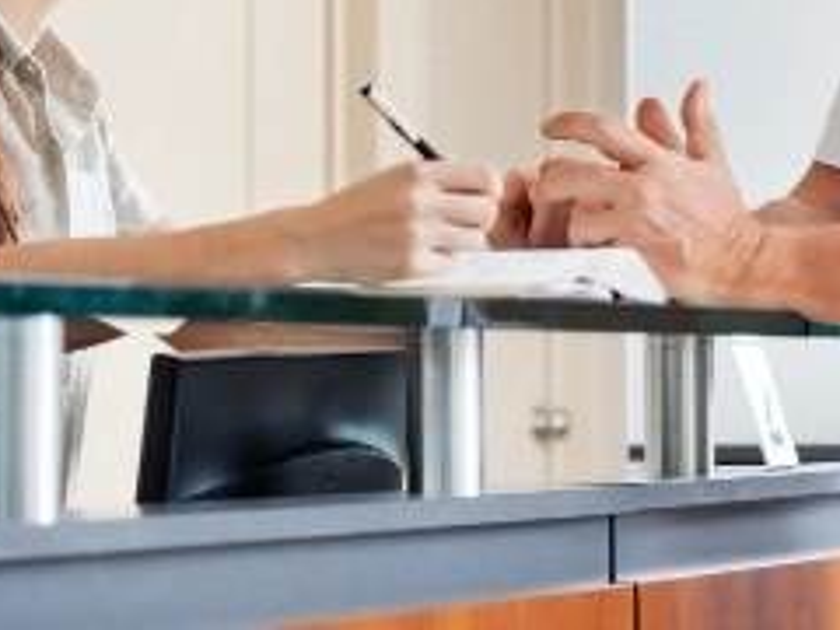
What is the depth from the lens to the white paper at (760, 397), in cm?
322.1
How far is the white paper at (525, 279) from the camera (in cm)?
257.6
